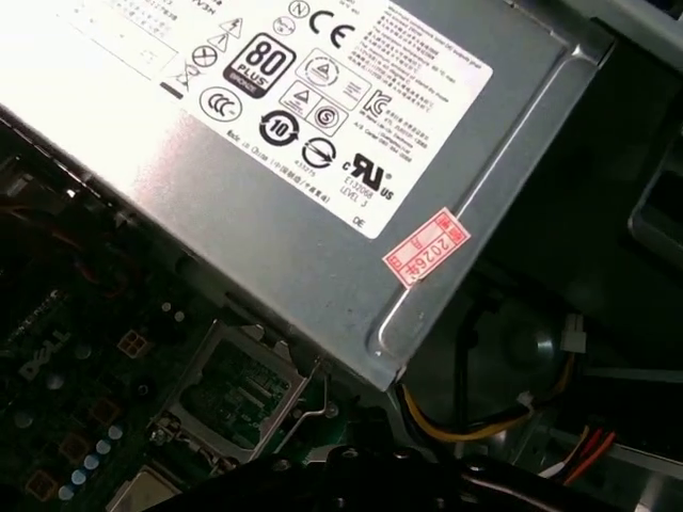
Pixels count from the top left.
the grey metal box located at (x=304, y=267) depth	7 cm.
